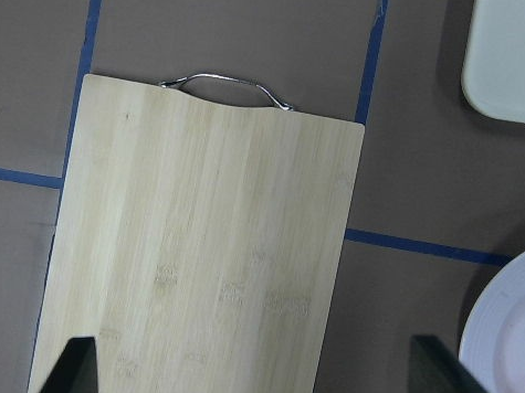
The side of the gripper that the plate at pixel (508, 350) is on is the right.
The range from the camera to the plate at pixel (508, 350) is 16.8 in.
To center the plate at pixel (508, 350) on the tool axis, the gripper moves 9.3 in to the right and 4.9 in down.
